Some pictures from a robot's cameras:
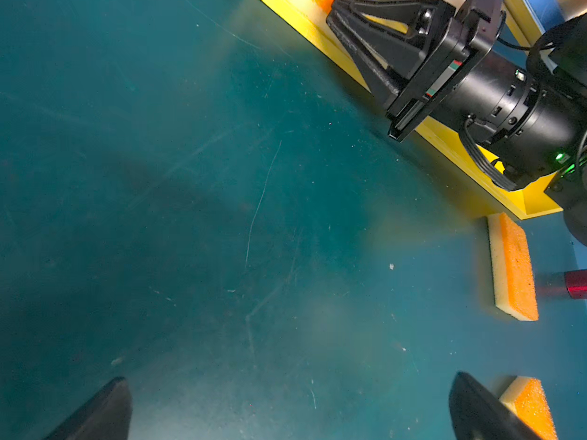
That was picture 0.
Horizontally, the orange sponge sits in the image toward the right.
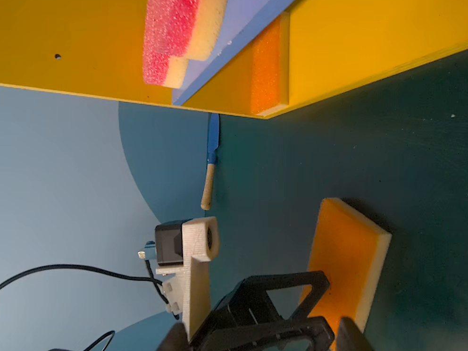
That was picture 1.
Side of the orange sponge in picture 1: right.
